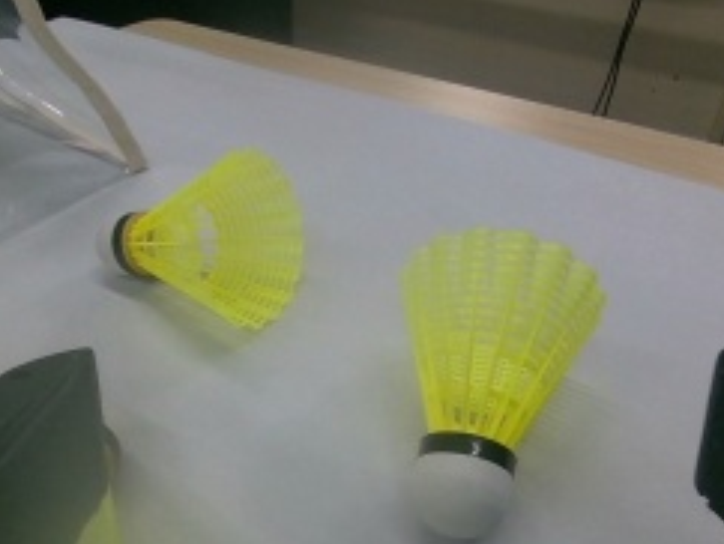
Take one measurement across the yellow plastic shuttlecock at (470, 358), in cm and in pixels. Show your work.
Physical size ≈ 7.7 cm
Endpoints: (410, 481), (531, 234)
Apparent size = √((531 − 410)² + (481 − 234)²) = 275 px
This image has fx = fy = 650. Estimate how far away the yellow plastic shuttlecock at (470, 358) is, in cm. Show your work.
Distance from the camera = focal length × physical size / apparent size = 650 × 7.7 / 275 = 18.2 cm
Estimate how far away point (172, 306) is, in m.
0.259
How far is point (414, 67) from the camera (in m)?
1.683
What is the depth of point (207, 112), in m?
0.406
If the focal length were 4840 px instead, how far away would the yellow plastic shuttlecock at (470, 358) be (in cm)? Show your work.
Distance from the camera = focal length × physical size / apparent size = 4840 × 7.7 / 275 = 135.5 cm
